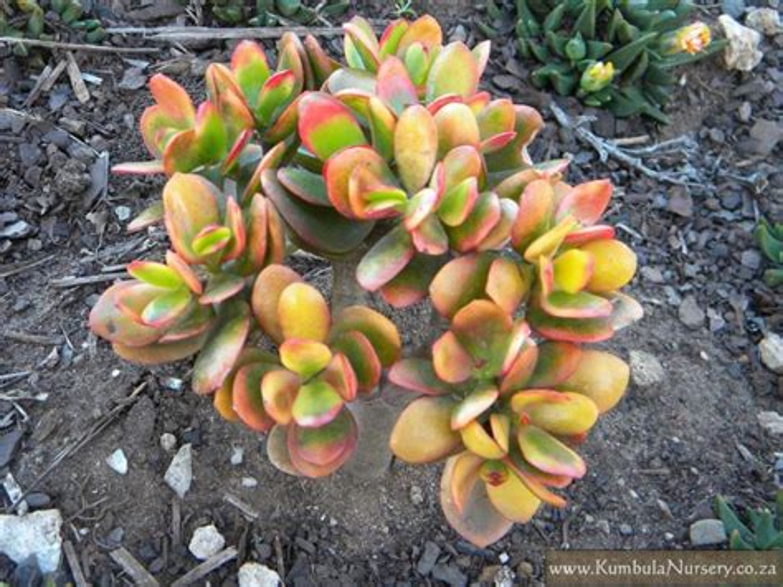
the fleshy leaf located at (x=222, y=348) long side: 4.2 cm
the rosette of leaves located at (x=405, y=171) span across: 11.5 cm
the jade plant located at (x=393, y=240) - width: 23.6 cm
closest to lens, the fleshy leaf located at (x=222, y=348) or the thick stem located at (x=347, y=283): the fleshy leaf
the thick stem located at (x=347, y=283) grasp width: 1.9 cm
